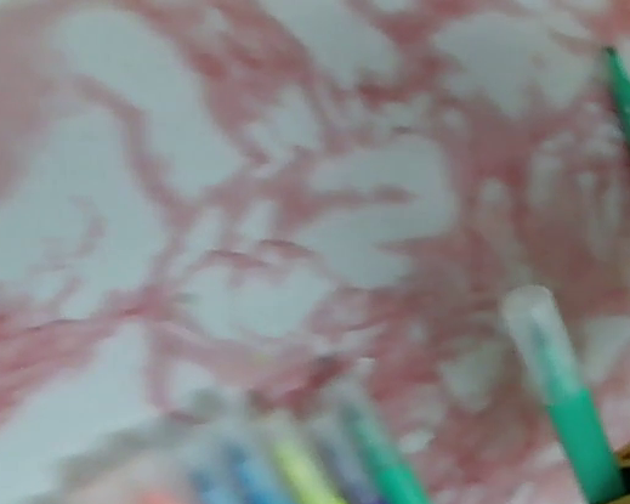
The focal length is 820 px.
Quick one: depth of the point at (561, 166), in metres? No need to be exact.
0.40 metres.
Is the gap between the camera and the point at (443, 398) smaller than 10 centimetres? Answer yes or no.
No.
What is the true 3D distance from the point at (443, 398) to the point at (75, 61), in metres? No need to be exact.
0.19 metres.
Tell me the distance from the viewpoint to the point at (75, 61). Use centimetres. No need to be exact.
26 centimetres.
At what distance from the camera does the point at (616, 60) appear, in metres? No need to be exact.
0.45 metres.
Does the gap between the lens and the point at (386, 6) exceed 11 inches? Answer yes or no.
Yes.
